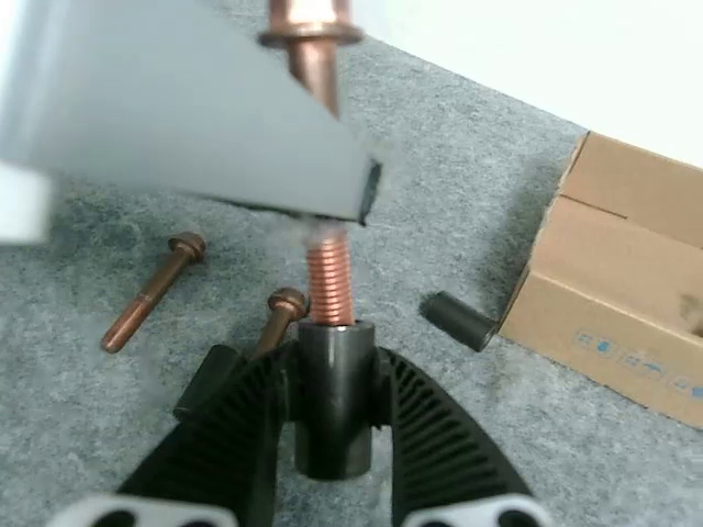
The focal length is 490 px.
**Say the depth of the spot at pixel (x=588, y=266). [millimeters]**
about 308 millimeters

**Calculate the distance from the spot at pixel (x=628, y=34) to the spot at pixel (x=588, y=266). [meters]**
about 0.202 meters

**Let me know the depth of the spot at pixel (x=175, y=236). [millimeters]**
about 266 millimeters

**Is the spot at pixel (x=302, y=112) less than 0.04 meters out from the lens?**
no

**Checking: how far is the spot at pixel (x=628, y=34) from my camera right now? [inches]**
about 15.0 inches

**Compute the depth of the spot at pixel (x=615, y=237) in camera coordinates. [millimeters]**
about 330 millimeters

